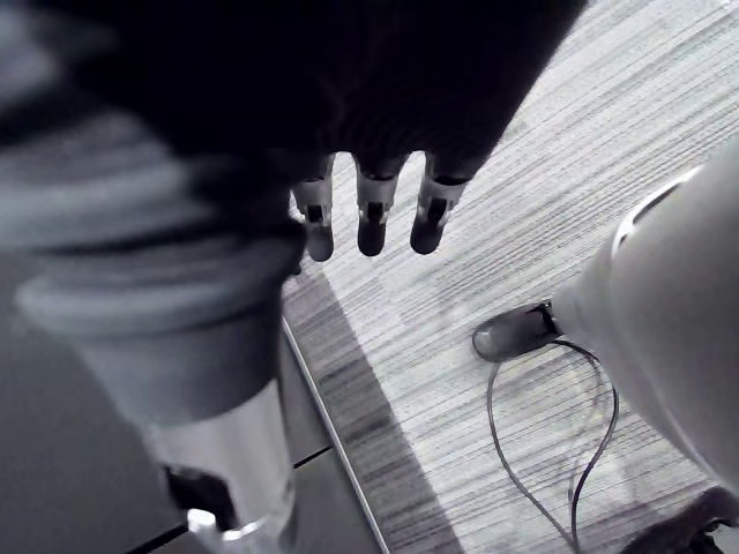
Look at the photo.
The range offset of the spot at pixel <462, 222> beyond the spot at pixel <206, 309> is 48.1 cm.
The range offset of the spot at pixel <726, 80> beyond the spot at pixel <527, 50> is 39.6 cm.
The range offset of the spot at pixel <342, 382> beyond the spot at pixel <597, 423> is 12.8 cm.
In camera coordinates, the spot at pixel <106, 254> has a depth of 9.1 cm.
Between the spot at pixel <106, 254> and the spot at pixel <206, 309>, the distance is 3.6 cm.
